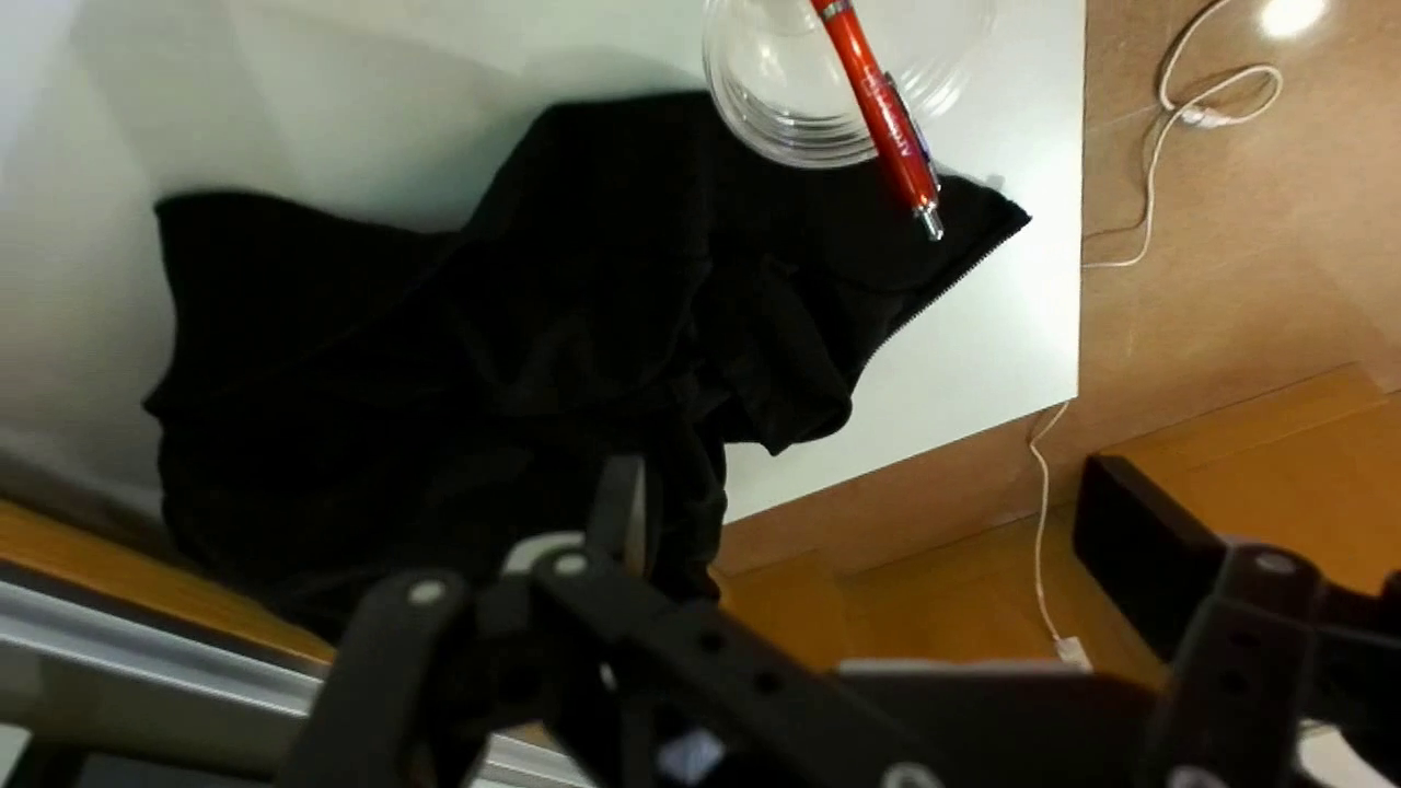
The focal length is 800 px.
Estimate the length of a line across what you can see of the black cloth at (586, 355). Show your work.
True span ≈ 40.4 cm
Edges: (148, 408), (911, 317)
Apparent span = sqrt((911 - 148)^2 + (408 - 317)^2) = 768 px
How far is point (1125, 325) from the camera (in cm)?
209.3
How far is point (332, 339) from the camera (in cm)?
32.5
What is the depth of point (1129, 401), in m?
2.42
